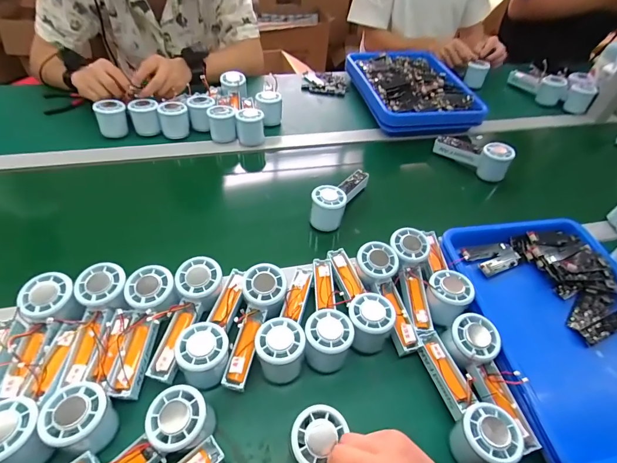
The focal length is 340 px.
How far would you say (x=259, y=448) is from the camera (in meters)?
0.379

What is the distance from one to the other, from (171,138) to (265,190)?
1.724ft

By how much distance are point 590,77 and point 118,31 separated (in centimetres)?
121.1

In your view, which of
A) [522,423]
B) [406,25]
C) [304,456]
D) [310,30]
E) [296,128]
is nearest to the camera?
[304,456]

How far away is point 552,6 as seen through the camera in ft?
3.520

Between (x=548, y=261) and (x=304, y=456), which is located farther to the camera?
(x=548, y=261)

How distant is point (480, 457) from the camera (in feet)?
1.103

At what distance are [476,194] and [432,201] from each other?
0.319 feet

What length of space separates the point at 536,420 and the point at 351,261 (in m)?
0.280

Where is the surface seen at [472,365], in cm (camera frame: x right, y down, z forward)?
(19.9, 16.2, 41.6)

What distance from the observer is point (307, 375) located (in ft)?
1.420

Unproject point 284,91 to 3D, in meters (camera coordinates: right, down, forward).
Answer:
(-0.063, -0.367, 0.902)

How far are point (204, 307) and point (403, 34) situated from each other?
1007 millimetres

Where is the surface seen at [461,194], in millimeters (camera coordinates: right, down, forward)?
(337, -82, 756)

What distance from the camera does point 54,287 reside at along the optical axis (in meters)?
0.416

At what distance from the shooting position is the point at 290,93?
89.3cm

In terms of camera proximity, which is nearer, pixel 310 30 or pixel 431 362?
pixel 431 362

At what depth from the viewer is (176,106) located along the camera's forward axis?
2.324 ft

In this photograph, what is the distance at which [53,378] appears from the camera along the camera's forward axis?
1.239 feet

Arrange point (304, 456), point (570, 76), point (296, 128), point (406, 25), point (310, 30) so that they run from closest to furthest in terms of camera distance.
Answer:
1. point (304, 456)
2. point (296, 128)
3. point (570, 76)
4. point (406, 25)
5. point (310, 30)

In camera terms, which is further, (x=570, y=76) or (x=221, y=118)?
(x=570, y=76)

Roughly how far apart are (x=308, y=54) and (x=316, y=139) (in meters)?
1.952

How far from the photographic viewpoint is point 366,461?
285 mm
